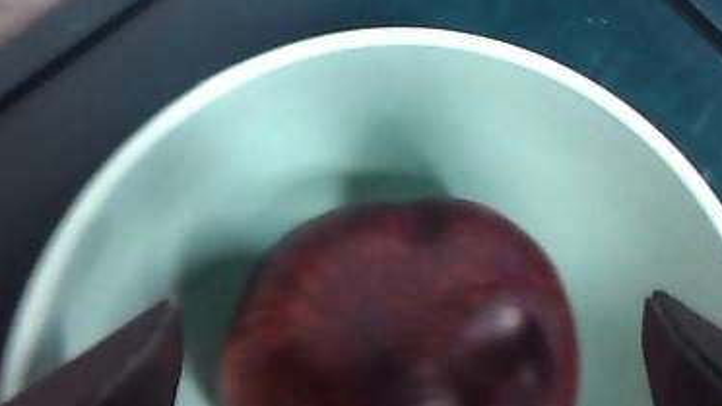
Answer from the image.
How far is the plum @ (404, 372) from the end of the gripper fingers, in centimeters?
1.3
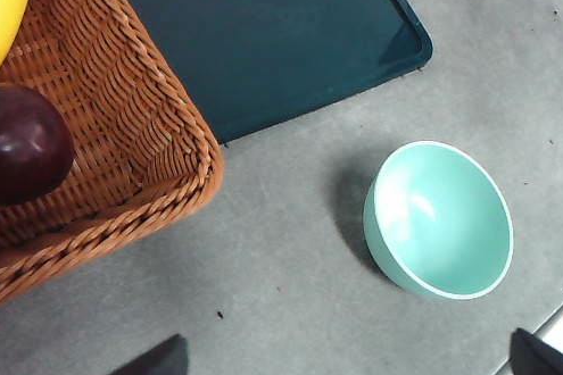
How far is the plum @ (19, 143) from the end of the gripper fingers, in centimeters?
20.8
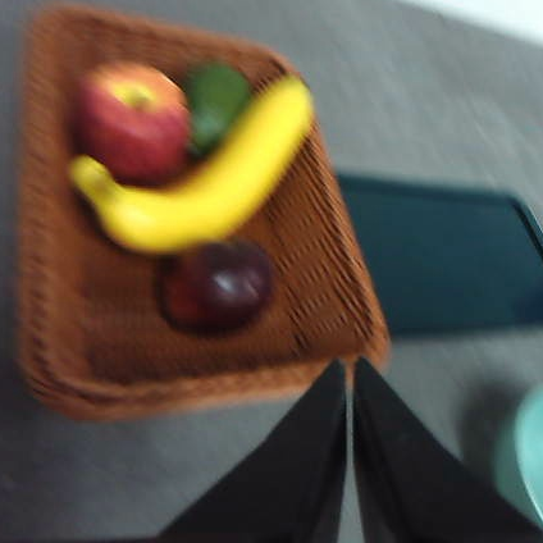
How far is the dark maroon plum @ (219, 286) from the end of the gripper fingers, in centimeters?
20.3
